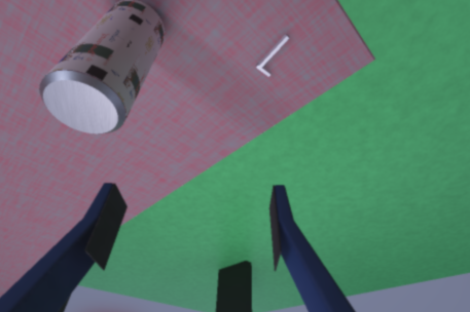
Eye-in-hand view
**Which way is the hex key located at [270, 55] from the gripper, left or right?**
Right, as far as I can tell.

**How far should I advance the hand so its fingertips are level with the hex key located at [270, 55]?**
Looks like 19.0 cm.

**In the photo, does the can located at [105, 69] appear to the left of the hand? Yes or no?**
yes

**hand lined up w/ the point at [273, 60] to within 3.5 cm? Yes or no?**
no

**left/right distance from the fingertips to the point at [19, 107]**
About 27.0 cm left, I think.

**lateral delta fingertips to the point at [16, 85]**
25.1 cm left or so.

